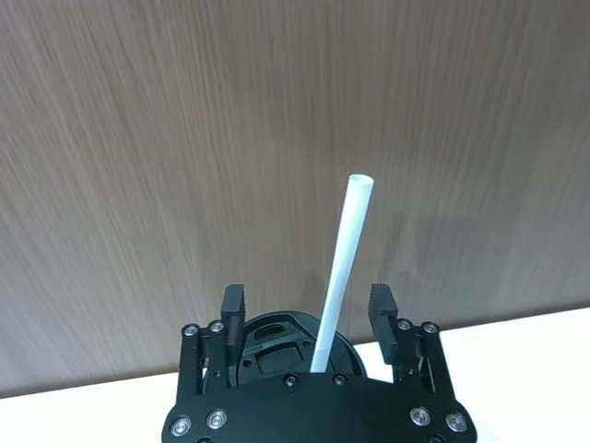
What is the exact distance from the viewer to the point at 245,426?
0.358 feet

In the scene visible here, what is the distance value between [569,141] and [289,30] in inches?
7.90

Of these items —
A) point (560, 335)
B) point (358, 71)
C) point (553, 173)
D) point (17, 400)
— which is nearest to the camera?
point (358, 71)

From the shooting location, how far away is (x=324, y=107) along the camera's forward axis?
0.204m

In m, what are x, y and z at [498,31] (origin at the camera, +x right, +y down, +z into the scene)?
(0.111, -0.104, 0.194)

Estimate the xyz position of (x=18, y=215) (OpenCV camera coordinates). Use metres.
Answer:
(-0.164, -0.005, 0.214)

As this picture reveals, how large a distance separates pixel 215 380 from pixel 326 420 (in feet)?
0.149

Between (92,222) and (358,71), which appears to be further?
(92,222)

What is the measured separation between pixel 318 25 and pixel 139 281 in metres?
0.199

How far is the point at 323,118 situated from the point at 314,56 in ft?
0.110

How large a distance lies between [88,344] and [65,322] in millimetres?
28

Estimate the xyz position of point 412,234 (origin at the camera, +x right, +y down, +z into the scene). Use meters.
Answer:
(0.087, 0.008, 0.267)

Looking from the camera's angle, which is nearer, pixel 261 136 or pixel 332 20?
pixel 332 20

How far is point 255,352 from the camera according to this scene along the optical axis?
7.63 inches

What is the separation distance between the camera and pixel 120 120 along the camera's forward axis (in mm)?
192

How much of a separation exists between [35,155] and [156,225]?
7.5cm

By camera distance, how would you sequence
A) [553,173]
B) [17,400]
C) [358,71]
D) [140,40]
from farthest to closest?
[17,400] → [553,173] → [358,71] → [140,40]

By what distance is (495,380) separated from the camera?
28.8 cm

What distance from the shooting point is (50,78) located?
17.7 cm

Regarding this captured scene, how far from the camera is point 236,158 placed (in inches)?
8.42

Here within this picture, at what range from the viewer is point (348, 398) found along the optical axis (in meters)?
0.117

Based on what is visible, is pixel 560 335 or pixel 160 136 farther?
pixel 560 335

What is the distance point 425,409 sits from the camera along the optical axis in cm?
11.3
